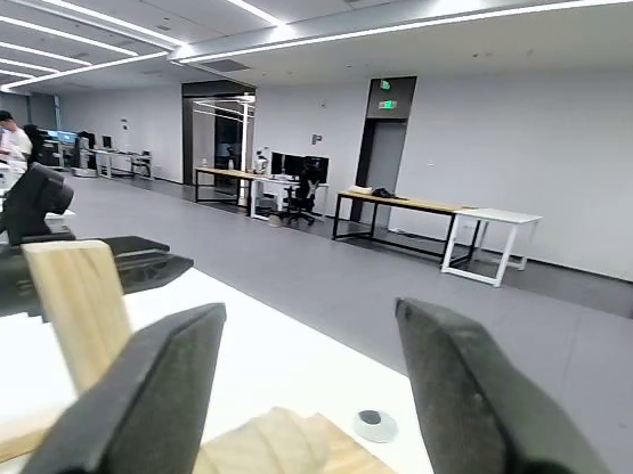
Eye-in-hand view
(1) Find the real distance, not the image one, between point (131, 346) and point (0, 364). Answer in a sentence.
Solution: Measured point to point, point (131, 346) and point (0, 364) are 52 cm apart.
(2) What distance separates point (168, 399) from point (390, 373)? Answer in a sentence.
Solution: The actual distance between point (168, 399) and point (390, 373) is close to 45 cm.
(3) Which has the larger depth value, point (175, 455) or point (0, 364)? Answer in a sentence.
Solution: Of point (175, 455) and point (0, 364), the camera is farther from point (0, 364).
(4) Estimate the distance from the camera to point (379, 378). Tell me briefly.
Solution: Point (379, 378) has a depth from the camera of 45 cm.
(5) How far off is point (390, 373) from whoever took this picture? Answer in a sentence.
Solution: Seen from the camera, point (390, 373) lies at a depth of 47 cm.
(6) From the camera's point of view, is point (388, 424) or point (168, 399) farther away? Answer in a sentence.
Solution: Between point (168, 399) and point (388, 424), the one lying at greater depth is point (388, 424).
(7) Need depth of point (131, 346) from the camera. Tell me briefly.
Solution: The distance from the camera to point (131, 346) is 7 cm.
(8) Quick check: how far is point (379, 378) from point (388, 424)? Tell me briefly.
Solution: Between point (379, 378) and point (388, 424), the distance is 9 cm.
